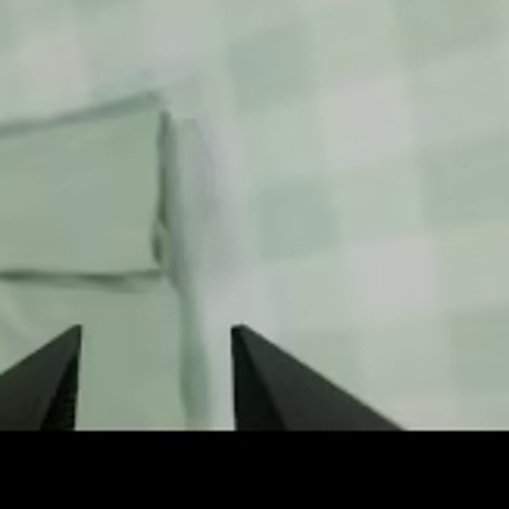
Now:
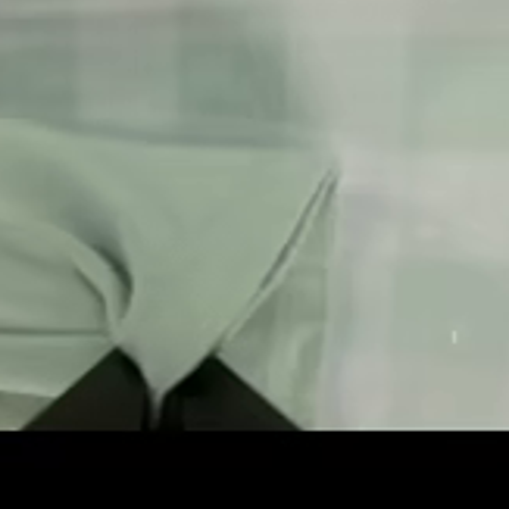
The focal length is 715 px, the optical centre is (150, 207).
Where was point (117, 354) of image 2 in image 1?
on the gripper
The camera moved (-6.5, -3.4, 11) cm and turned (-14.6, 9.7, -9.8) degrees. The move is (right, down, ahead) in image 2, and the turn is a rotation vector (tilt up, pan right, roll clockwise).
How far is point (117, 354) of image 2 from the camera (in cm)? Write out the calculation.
Match in image 1: it moves with the camera, so can't triangulate
Depth by eye: about 17.0 cm
